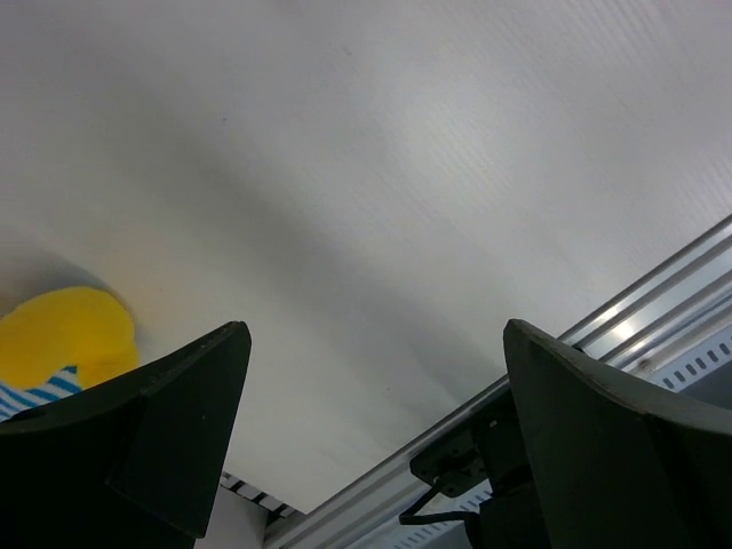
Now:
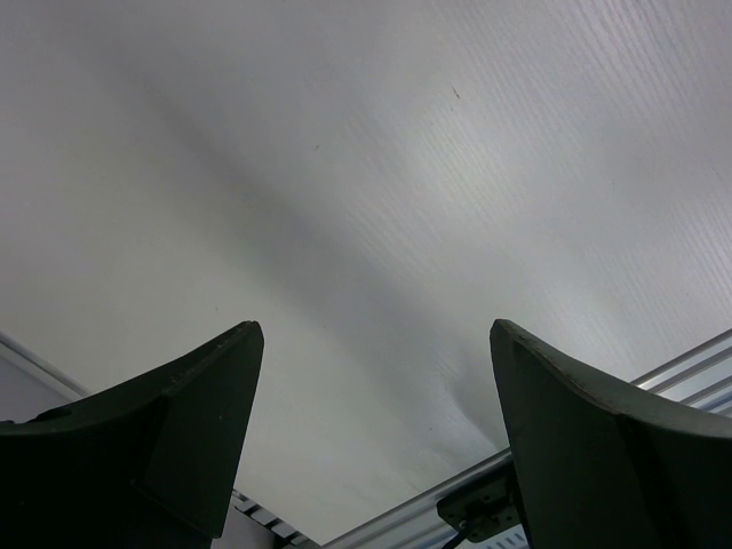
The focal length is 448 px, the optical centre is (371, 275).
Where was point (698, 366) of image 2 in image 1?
[644, 298]
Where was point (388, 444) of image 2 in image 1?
[351, 406]
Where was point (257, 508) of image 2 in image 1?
[242, 484]
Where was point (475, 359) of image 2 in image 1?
[419, 312]
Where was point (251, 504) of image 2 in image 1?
[234, 481]
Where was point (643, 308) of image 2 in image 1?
[577, 243]
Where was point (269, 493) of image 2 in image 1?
[246, 466]
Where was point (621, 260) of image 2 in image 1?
[545, 196]
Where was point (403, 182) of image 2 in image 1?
[312, 141]
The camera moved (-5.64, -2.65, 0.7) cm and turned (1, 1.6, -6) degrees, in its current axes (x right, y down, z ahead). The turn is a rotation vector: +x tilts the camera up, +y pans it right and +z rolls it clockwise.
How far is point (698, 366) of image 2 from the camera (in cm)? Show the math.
Same point in image 1: (644, 298)
Lens distortion: small
Corrected for the turn = (644, 298) rotated by (-1, -1.6, 6) degrees = (623, 333)
Shift in x = 623 - 698 = -75 px
Pixels from centre = 623 - 371 = 252 px
Depth = (focal length * move right - pixels from centre * move ahead) / shift = (448 * (-5.64) - 252 * 0.7) / (-75) = (-2526.72 - 176.4) / (-75) = -2703.12 / (-75) = 36.0 cm
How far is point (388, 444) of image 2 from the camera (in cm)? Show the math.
Same point in image 1: (351, 406)
Lens distortion: small
Corrected for the turn = (351, 406) rotated by (-1, -1.6, 6) degrees = (324, 411)
Shift in x = 324 - 388 = -64 px
Pixels from centre = 324 - 371 = -47 px
Depth = (focal length * move right - pixels from centre * move ahead) / shift = (448 * (-5.64) - (-47) * 0.7) / (-64) = (-2526.72 - (-32.9)) / (-64) = -2493.82 / (-64) = 39.0 cm
